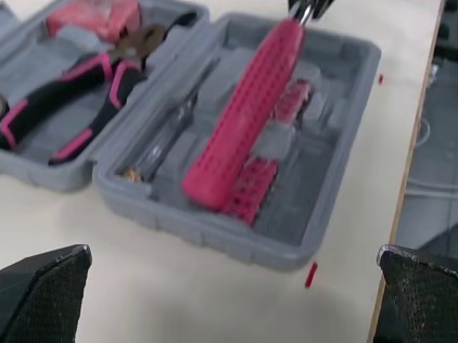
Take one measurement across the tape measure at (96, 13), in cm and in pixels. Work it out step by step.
Actual size ≈ 6.4 cm
Edge pixels: (56, 9), (140, 19)
Size in the image = sqrt((140 - 56)^2 + (19 - 9)^2) = 85 px
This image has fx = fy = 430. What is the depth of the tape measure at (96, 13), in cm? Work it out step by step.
Depth = focal length * actual size / size in the image = 430 * 6.4 / 85 = 32.4 cm
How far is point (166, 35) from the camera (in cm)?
32.0
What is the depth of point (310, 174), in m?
0.23
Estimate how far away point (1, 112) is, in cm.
26.1
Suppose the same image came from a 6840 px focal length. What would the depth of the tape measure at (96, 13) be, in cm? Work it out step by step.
Depth = focal length * actual size / size in the image = 6840 * 6.4 / 85 = 515.0 cm
